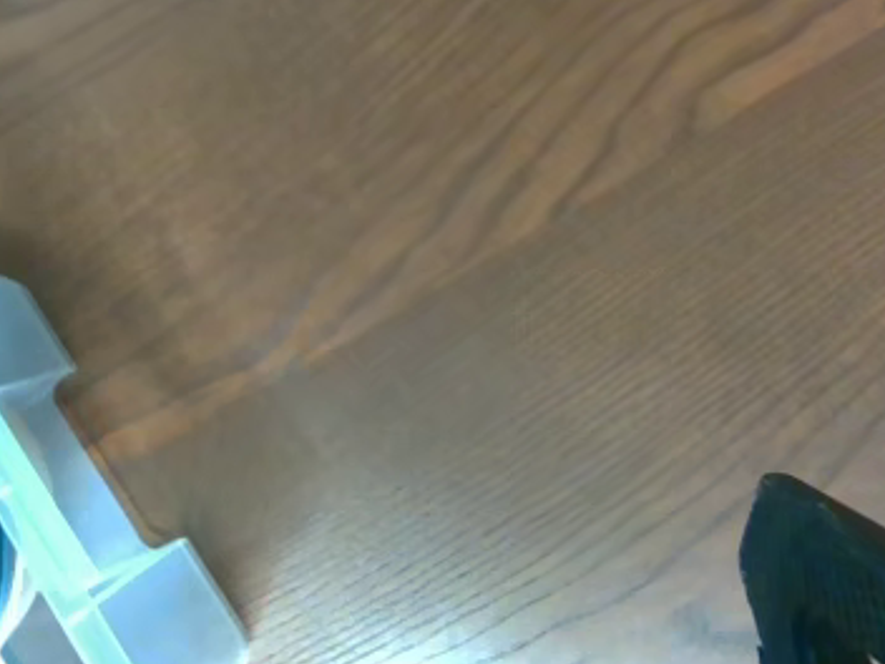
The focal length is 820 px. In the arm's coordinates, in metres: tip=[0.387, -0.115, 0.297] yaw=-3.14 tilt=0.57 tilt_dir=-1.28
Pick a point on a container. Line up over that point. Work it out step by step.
Container: at (116, 619)
Where the gripper would land: (456, 382)
Gap right in the picture: about -0.125 m
Gap up in the picture: about -0.088 m
Picture right, in the arm's axes = (cos(yaw), sin(yaw)) = (cos(-3.14), sin(-3.14)) = (-1.000, -0.002)
Picture up, in the arm's axes = (-sin(yaw), cos(yaw)) = (0.002, -1.000)
Move = gap right * picture right + gap up * picture up = -0.125 * (-1.000, -0.002) + (-0.088) * (0.002, -1.000) = (0.125, 0.088) m
Target = tip + move = (0.387, -0.115) + (0.125, 0.088) = (0.512, -0.027) m
Distance to move = sqrt(0.125^2 + 0.088^2) = 0.153 m
Lined up before moving (within 0.02 m)? 0.153 >= 0.02, so no
